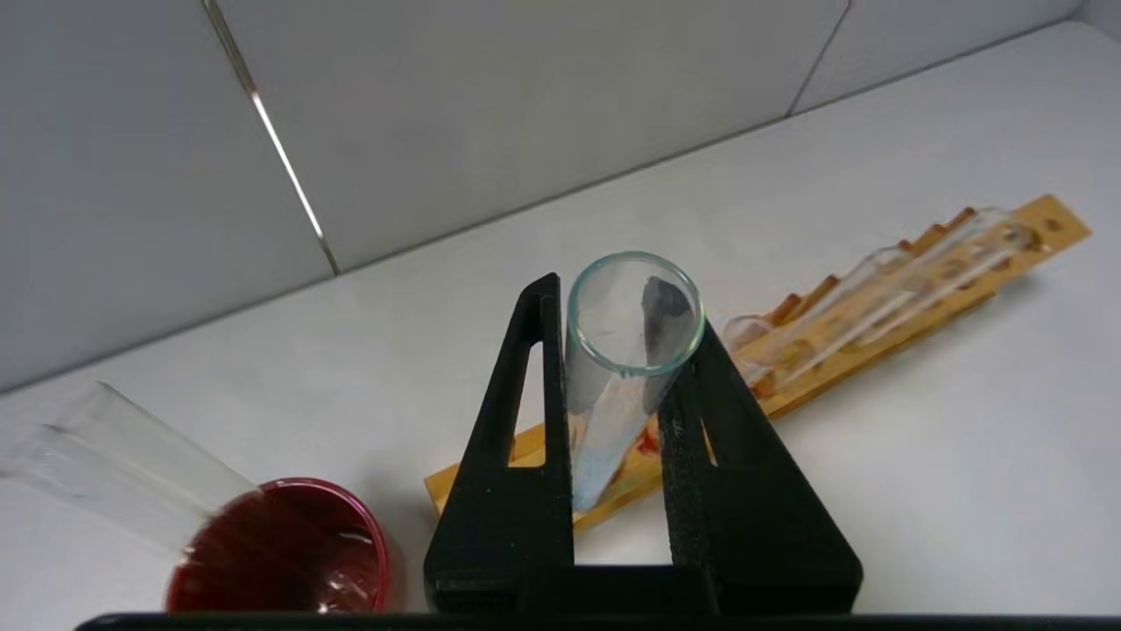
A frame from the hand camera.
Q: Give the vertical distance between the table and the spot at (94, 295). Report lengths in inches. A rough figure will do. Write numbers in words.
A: two inches
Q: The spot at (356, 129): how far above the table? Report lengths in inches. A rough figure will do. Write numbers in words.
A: five inches
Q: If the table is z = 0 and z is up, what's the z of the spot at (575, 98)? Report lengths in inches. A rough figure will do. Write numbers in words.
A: four inches
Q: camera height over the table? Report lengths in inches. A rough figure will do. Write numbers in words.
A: thirteen inches
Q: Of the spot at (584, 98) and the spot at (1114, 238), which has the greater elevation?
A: the spot at (584, 98)
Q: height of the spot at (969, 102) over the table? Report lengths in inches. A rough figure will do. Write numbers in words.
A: zero inches
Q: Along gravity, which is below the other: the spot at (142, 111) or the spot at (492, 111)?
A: the spot at (492, 111)
